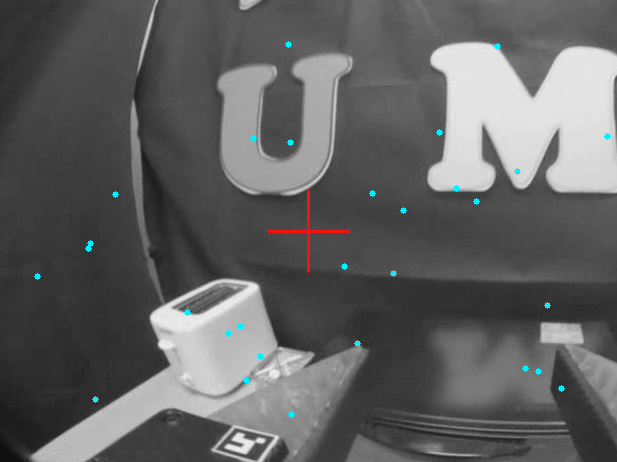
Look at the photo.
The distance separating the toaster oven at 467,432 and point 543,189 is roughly 46.9 centimeters.
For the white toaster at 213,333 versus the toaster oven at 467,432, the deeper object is the white toaster.
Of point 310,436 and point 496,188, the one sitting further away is point 496,188.
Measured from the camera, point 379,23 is 59.2 centimeters away.
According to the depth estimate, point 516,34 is 48.0 centimeters from the camera.
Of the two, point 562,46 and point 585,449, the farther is point 562,46.
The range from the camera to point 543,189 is 50.7 centimeters.
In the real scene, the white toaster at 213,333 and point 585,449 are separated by 55.3 centimeters, point to point.
